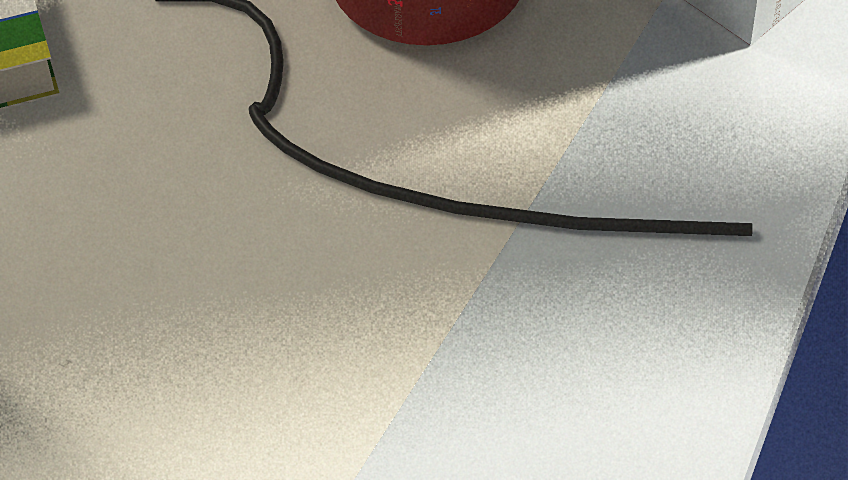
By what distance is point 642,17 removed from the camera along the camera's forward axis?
81.2 cm

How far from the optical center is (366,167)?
2.539 feet

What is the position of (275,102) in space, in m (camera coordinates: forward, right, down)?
(0.790, -0.053, -0.049)

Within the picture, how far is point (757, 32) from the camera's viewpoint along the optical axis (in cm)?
79.9

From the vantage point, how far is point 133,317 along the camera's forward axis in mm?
739

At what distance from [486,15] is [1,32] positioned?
0.172 metres

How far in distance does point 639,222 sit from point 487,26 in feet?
0.327

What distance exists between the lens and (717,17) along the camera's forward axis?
80.6 cm

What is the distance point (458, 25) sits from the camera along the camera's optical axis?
792 mm

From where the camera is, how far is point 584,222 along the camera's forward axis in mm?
753

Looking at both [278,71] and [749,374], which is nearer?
[749,374]

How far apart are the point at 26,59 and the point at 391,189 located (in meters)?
0.137

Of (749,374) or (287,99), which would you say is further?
(287,99)

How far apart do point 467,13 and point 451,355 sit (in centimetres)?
13.3

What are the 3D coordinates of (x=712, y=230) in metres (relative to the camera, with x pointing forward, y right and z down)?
(0.750, 0.098, -0.003)

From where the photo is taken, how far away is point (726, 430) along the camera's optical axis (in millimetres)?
709

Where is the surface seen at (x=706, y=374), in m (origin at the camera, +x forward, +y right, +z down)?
(0.721, 0.092, 0.044)

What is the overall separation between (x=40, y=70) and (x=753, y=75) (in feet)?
0.833

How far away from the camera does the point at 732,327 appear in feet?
2.401

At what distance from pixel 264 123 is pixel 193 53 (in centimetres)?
4.6
